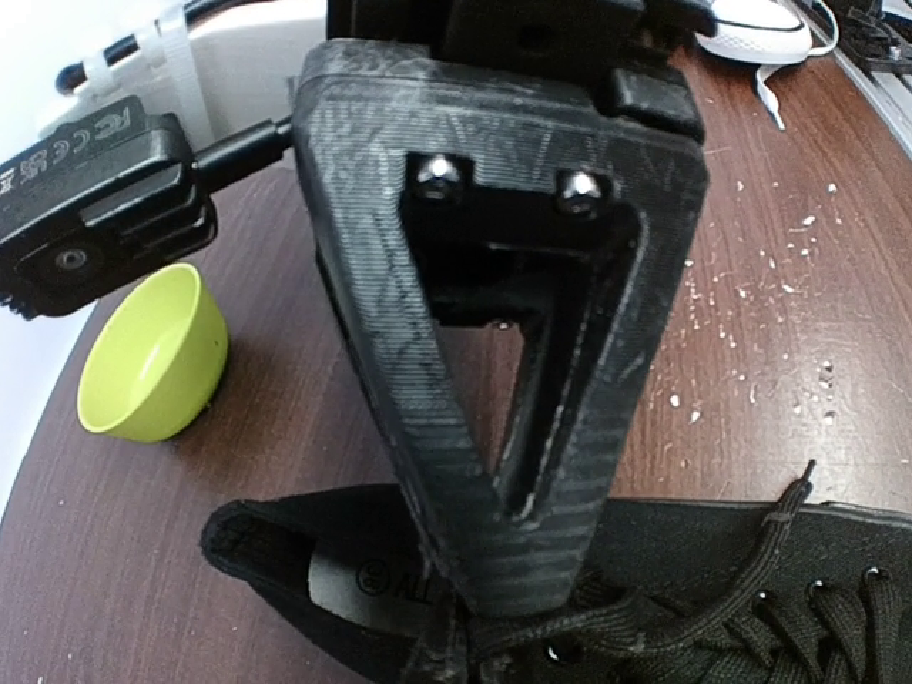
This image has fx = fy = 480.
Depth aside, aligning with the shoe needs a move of 0.080 meters to the right and 0.007 meters down.
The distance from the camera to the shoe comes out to 0.094 meters.
